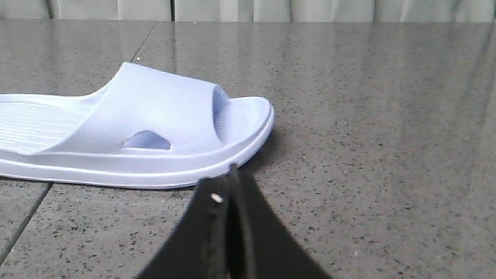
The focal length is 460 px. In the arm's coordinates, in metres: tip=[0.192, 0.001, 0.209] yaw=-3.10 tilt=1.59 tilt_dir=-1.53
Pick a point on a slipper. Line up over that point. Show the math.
Slipper: pixel (119, 129)
Going straight down, the gripper lands: below the image
Offset right in the image ≈ -0.071 m
Offset up in the image ≈ 0.173 m
Image right, in the arm's axes = (cos(yaw), sin(yaw)) = (cos(-3.10), sin(-3.10)) = (-0.999, -0.042)
Image up, in the arm's axes = (-sin(yaw), cos(yaw)) = (0.042, -0.999)
Move = offset right × image right + offset up × image up = -0.071 × (-0.999, -0.042) + 0.173 × (0.042, -0.999) = (0.078, -0.170) m
Goal = tip + move = (0.192, 0.001) + (0.078, -0.170) = (0.270, -0.169) m
Distance to move = √(0.078² + (-0.170)²) = 0.187 m
Already lined up (within 0.02 m)? 0.187 ≥ 0.02, so no
